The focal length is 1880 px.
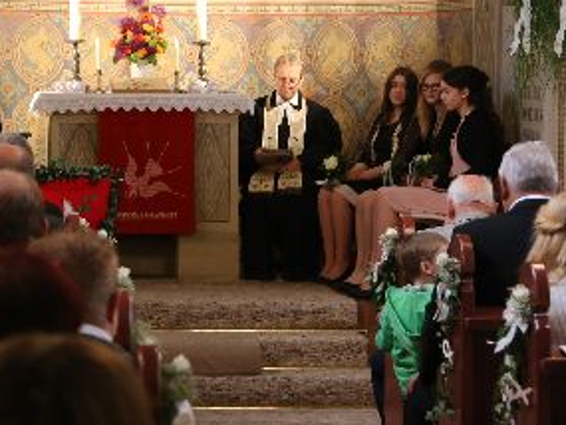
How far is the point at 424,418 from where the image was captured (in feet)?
23.6

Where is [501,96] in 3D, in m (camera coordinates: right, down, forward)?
(1.42, -0.75, 12.17)

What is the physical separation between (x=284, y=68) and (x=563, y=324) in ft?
24.1

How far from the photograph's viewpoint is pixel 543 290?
17.8 feet

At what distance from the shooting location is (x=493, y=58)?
12.4 m

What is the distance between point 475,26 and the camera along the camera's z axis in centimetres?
1283

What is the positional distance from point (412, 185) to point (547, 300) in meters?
6.38

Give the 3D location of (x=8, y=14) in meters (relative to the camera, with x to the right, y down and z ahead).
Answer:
(-2.05, -1.48, 13.96)

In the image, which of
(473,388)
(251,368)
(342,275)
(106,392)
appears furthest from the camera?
(342,275)

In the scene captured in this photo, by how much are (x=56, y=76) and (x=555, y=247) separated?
8733 millimetres

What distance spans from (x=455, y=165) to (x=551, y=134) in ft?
2.69

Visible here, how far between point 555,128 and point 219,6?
161 inches

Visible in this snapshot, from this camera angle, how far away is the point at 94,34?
556 inches

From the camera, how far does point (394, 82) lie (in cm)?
1274

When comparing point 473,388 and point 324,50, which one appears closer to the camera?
point 473,388

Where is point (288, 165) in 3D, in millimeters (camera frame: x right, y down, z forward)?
(40, -316, 12694)

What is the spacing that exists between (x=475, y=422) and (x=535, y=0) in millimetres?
4820

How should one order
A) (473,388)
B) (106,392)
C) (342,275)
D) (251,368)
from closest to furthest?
(106,392) → (473,388) → (251,368) → (342,275)

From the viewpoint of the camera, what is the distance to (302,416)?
9.72 metres

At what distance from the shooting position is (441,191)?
1152cm

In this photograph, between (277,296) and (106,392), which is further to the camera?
(277,296)

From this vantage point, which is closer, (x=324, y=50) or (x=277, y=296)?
(x=277, y=296)

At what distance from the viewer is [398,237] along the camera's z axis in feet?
25.2
